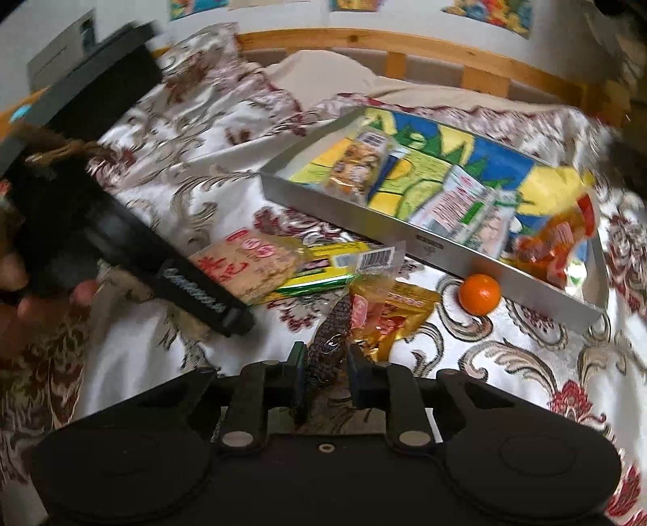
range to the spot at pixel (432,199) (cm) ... 27.8
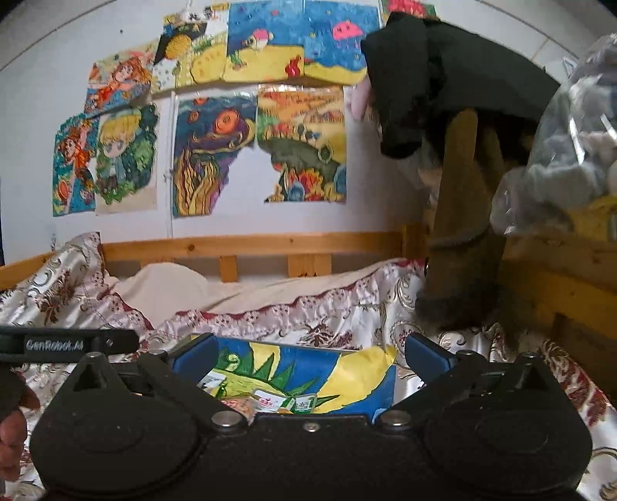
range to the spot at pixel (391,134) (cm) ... 44.9
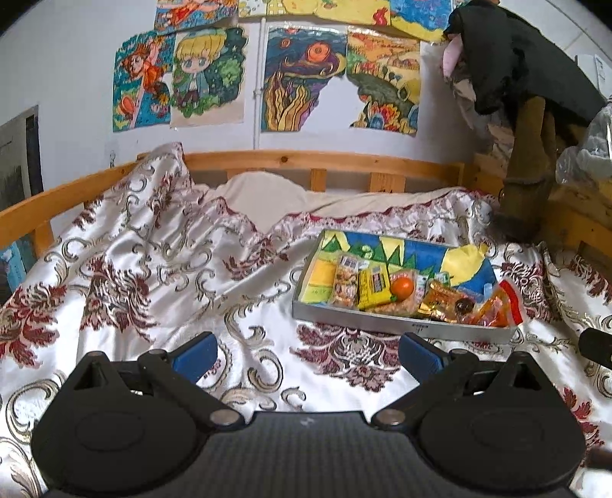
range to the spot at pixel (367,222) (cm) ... 74.0
